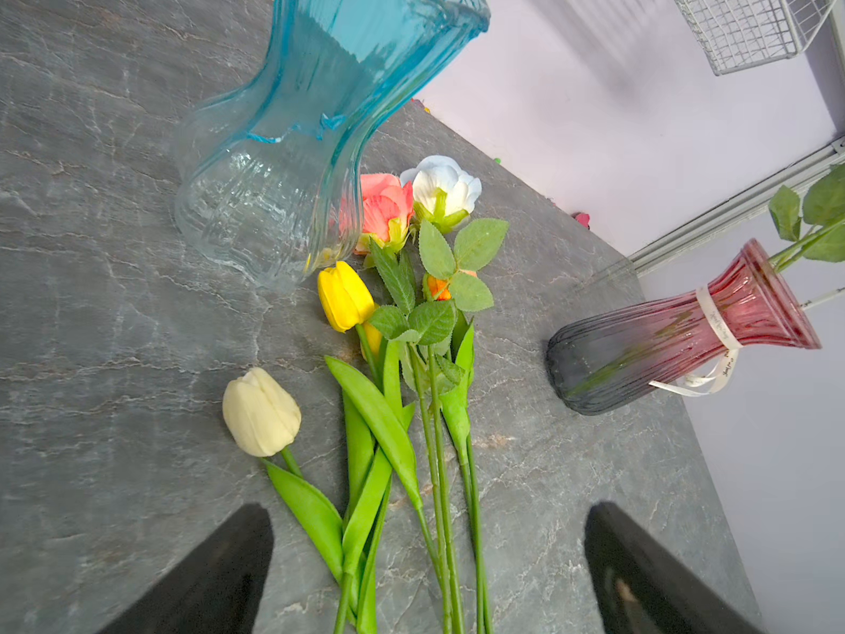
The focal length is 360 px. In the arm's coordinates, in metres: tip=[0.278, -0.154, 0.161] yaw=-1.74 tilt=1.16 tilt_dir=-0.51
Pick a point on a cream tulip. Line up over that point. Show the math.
Cream tulip: pixel (261, 412)
Spot straight below the gripper: (254, 544)
Offset right in the picture ≈ -0.020 m
Offset up in the picture ≈ 0.055 m
Picture right, in the arm's axes = (cos(yaw), sin(yaw)) = (cos(-1.74), sin(-1.74)) = (-0.168, -0.986)
Picture up, in the arm's axes = (-sin(yaw), cos(yaw)) = (0.986, -0.168)
Move = offset right × picture right + offset up × picture up = -0.020 × (-0.168, -0.986) + 0.055 × (0.986, -0.168) = (0.058, 0.010) m
Goal = tip + move = (0.278, -0.154) + (0.058, 0.010) = (0.336, -0.144) m
Length of the move = √(0.058² + 0.010²) = 0.059 m
Lined up before the move (within 0.02 m)? 0.059 ≥ 0.02, so no
